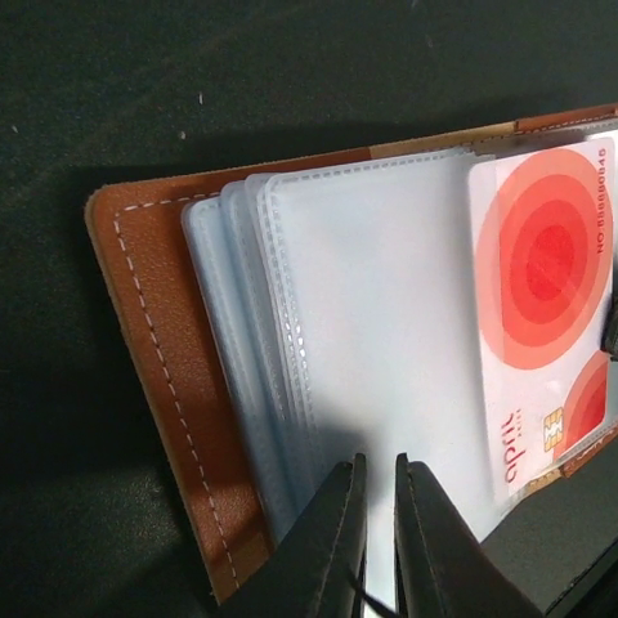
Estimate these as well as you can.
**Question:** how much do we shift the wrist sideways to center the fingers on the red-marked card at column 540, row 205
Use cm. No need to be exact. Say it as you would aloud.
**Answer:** right: four centimetres

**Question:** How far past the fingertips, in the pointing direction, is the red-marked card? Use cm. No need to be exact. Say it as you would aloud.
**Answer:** five centimetres

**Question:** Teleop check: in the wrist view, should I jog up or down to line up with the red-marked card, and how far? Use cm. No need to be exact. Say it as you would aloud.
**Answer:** up: four centimetres

